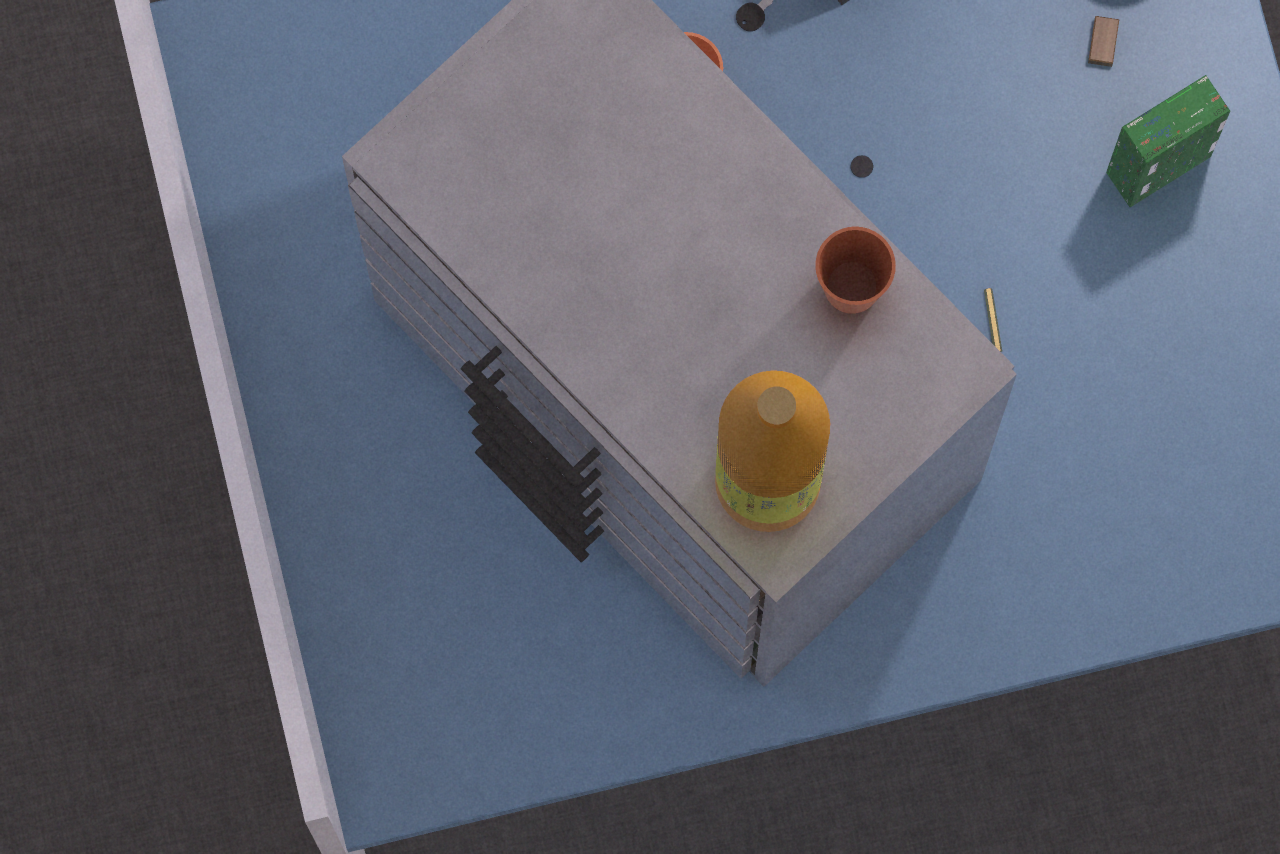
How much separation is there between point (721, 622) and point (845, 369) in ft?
1.097

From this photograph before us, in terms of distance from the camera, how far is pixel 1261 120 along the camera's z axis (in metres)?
4.956

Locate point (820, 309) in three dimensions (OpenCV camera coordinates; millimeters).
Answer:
(151, -98, 4433)

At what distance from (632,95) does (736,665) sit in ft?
1.964

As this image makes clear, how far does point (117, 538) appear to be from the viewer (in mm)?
5531

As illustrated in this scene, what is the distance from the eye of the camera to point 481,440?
15.571 ft

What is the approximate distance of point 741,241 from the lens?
14.582 ft

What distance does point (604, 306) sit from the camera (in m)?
4.434

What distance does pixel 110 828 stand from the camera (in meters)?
5.472

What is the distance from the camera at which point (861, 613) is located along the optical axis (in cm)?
486.6

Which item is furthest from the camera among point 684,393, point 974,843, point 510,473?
point 974,843

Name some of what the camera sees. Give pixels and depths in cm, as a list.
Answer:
- block (1103, 41): 495.8 cm
- box (1167, 141): 477.7 cm

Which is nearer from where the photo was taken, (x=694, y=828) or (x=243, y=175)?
(x=243, y=175)

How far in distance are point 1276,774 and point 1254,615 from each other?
0.650 m

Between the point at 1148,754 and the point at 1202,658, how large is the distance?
0.380 ft

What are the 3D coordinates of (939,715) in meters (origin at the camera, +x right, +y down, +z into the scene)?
(0.310, 0.299, 5.494)

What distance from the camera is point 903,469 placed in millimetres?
4406

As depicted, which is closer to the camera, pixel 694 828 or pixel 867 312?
pixel 867 312
